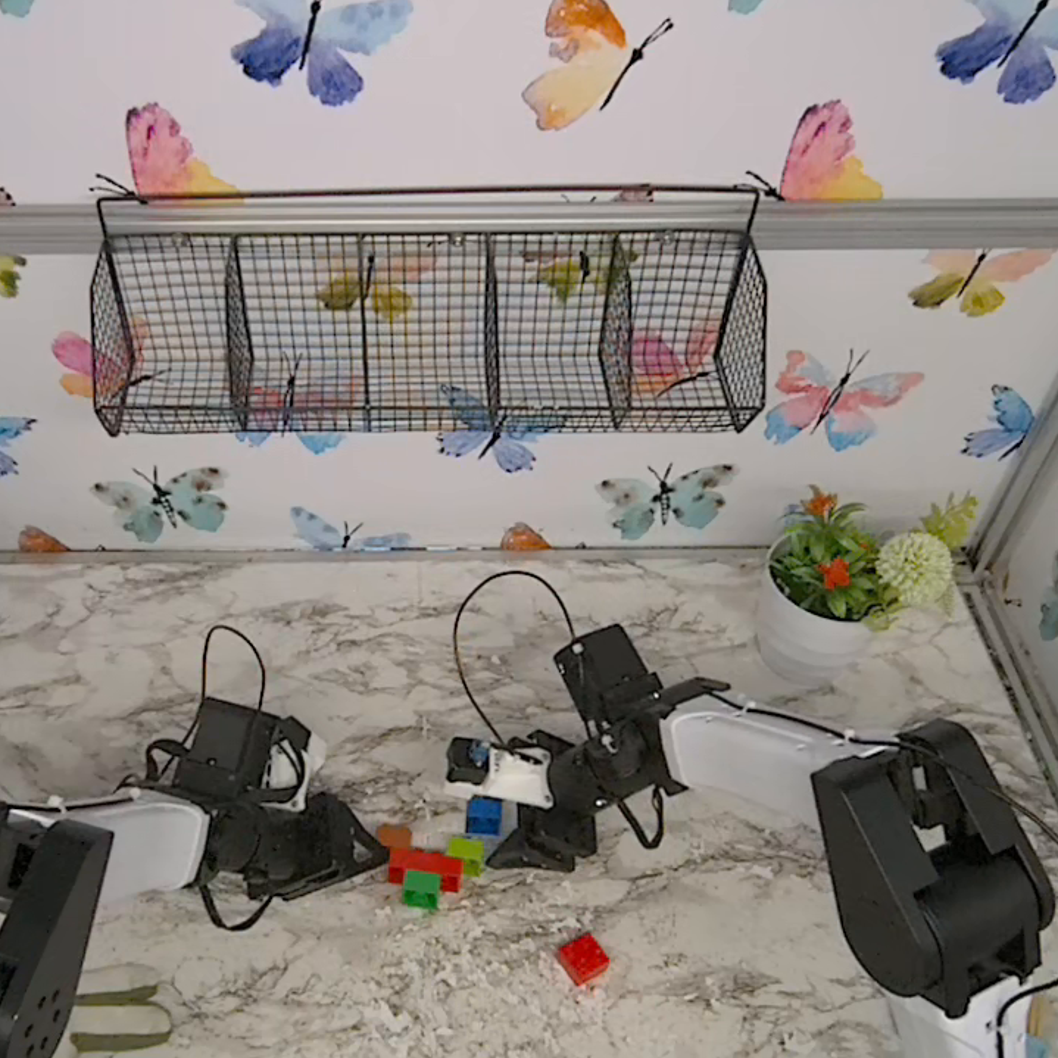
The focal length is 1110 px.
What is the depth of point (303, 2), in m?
0.84
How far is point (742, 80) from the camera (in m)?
0.89
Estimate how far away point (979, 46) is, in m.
0.87
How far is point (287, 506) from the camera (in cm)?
123.1
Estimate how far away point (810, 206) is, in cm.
95.7
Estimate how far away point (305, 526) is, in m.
1.25
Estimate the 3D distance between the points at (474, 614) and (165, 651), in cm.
32.8
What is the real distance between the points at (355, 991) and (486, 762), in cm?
22.1
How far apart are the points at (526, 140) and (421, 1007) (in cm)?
71.8
